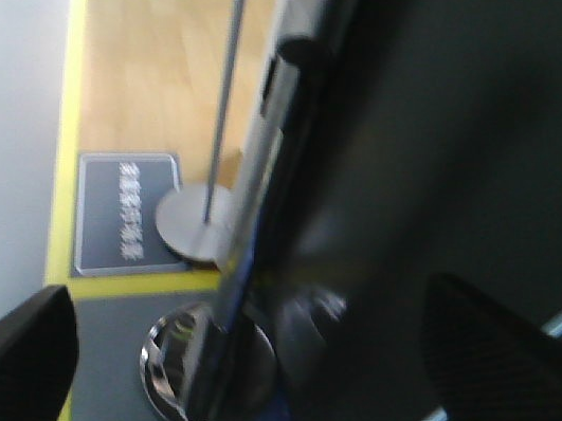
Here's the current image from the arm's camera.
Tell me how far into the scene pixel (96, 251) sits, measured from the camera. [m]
1.37 m
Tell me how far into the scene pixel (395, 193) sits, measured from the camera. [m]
0.72 m
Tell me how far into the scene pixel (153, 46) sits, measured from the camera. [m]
2.01 m
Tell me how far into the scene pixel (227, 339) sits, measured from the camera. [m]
1.06 m
